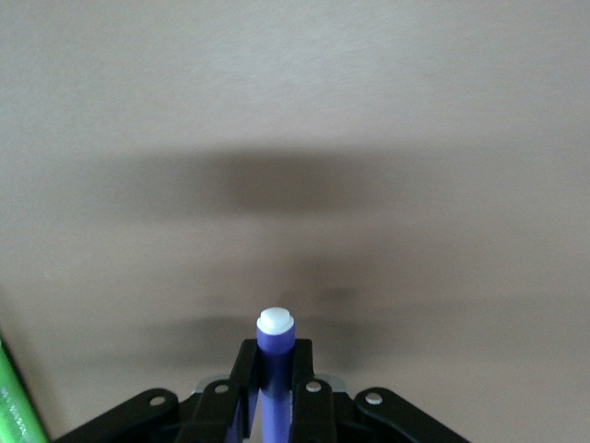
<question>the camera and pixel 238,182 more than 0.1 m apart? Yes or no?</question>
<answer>yes</answer>
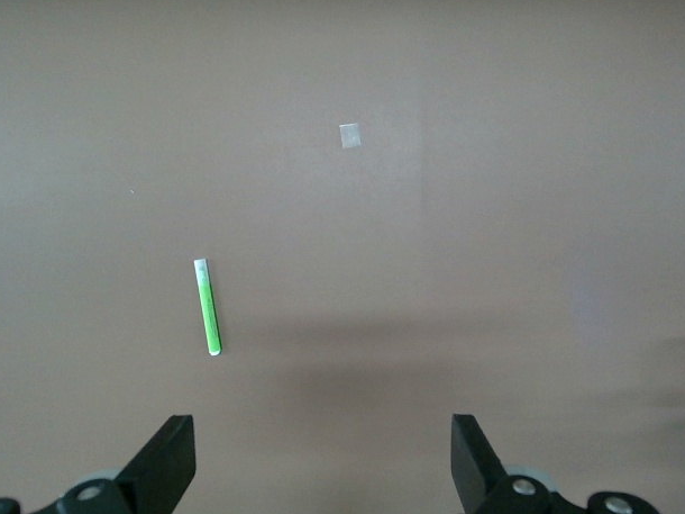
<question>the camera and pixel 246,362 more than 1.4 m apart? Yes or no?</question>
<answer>no</answer>
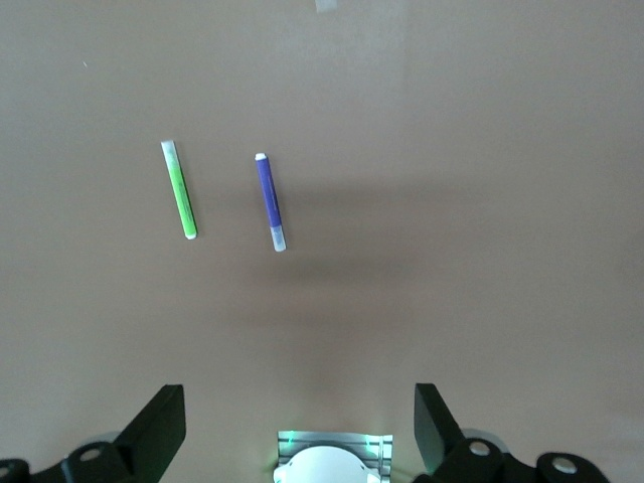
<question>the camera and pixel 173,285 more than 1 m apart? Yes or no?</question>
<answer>no</answer>
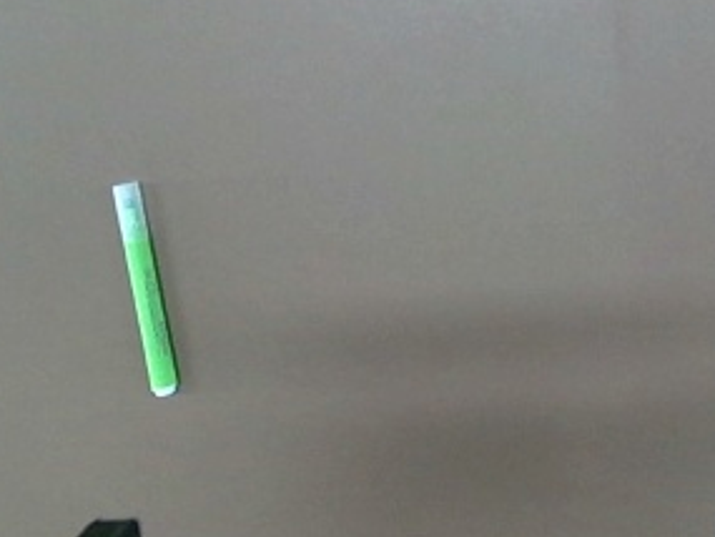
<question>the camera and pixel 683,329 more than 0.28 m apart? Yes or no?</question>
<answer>yes</answer>
